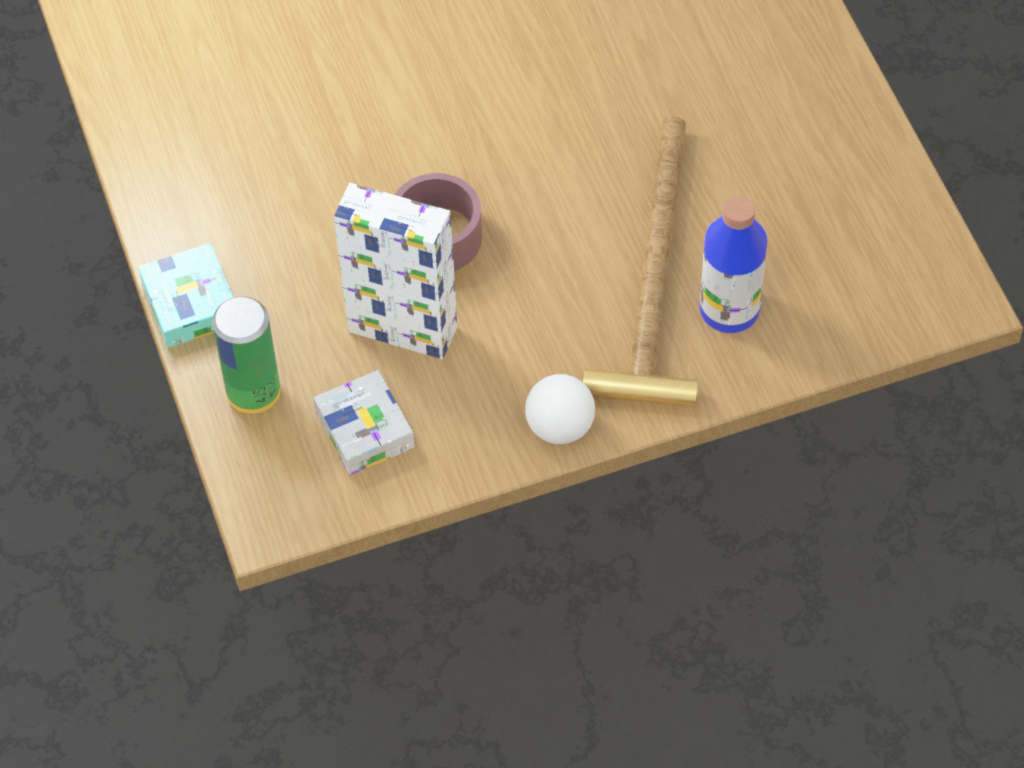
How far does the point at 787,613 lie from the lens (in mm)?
3375

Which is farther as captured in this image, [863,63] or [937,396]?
[937,396]

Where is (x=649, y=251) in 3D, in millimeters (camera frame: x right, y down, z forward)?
(137, -132, 2666)

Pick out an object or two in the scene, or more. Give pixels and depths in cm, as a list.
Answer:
- bottle (733, 268): 254.6 cm
- can (246, 354): 250.5 cm

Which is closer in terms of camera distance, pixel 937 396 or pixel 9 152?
pixel 937 396

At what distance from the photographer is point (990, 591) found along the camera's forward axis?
338.7cm

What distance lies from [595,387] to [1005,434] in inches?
42.76

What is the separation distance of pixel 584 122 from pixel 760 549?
839mm

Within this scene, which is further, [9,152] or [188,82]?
[9,152]

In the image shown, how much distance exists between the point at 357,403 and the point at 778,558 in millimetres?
1000

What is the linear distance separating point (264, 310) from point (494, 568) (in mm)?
983

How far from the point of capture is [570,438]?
2.542m

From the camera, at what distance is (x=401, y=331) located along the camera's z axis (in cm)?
261.2

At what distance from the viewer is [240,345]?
2491 mm

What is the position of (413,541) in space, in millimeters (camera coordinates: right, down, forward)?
(-127, 202, 3439)

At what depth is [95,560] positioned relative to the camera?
135.11 inches

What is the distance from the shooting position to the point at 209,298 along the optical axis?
263.7cm

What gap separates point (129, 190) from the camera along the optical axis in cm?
274.6
